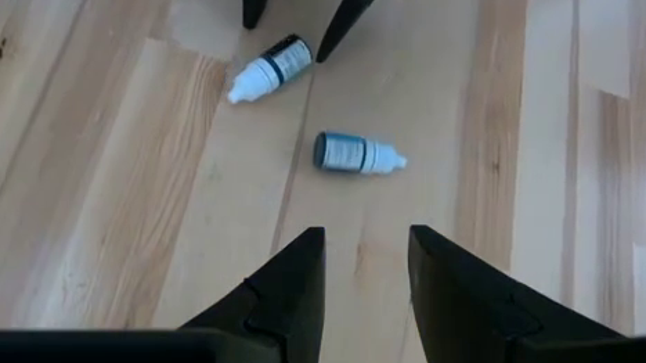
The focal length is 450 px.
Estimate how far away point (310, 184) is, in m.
0.23
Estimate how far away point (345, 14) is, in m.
0.23
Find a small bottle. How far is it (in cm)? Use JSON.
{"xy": [285, 60], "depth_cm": 23.4}
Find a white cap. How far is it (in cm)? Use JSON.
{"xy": [257, 82], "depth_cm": 22.8}
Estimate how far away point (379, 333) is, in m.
0.22
